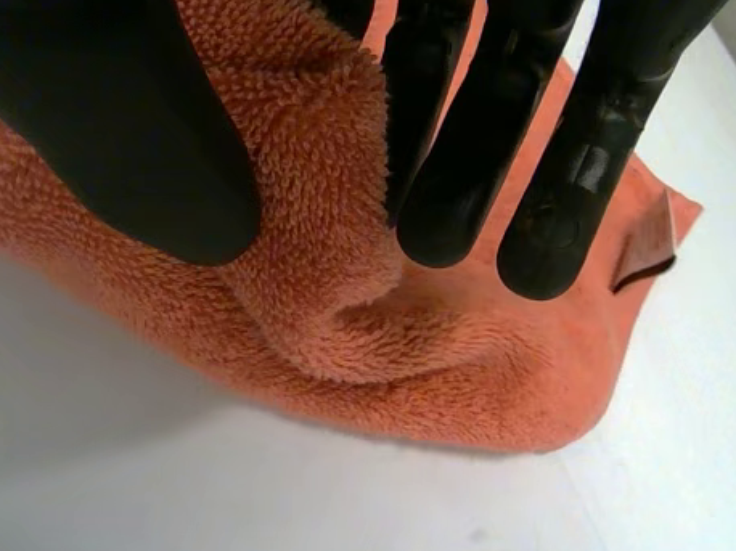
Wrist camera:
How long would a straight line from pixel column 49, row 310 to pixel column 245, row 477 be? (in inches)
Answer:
2.2in
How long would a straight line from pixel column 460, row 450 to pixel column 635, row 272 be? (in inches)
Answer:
5.8in
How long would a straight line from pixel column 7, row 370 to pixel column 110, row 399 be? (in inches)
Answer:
0.8in
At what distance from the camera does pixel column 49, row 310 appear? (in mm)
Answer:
131mm
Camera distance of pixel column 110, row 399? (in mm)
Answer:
131mm
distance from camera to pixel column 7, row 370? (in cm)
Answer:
12.1cm
